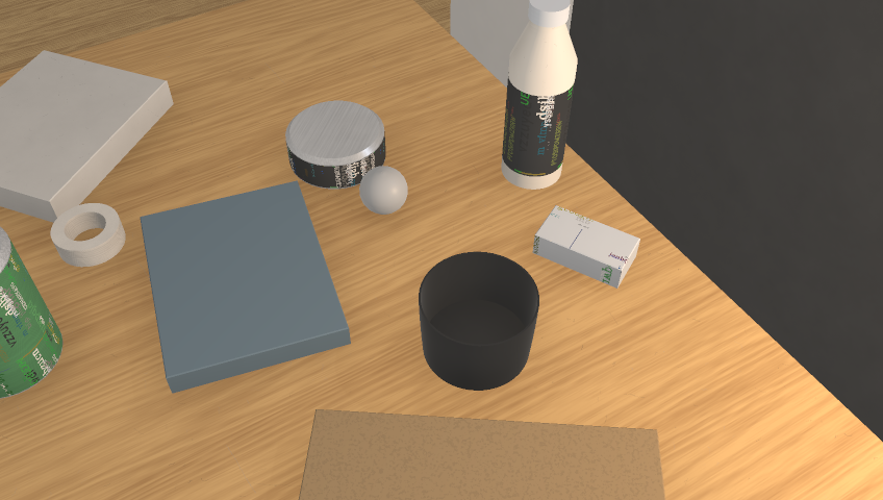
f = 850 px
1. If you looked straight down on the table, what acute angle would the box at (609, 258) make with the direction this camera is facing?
60 degrees.
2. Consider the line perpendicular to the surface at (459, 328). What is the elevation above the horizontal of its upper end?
90 degrees.
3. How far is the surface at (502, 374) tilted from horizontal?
87 degrees.
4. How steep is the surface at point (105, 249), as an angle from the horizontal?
89 degrees.
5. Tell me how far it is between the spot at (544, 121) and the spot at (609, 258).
4.8 inches.
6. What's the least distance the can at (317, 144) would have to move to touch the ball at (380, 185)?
0.5 inches.
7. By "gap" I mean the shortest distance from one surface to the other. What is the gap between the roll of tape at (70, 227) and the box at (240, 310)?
0.6 inches.
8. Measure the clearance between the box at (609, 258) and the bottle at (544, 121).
1.7 inches.
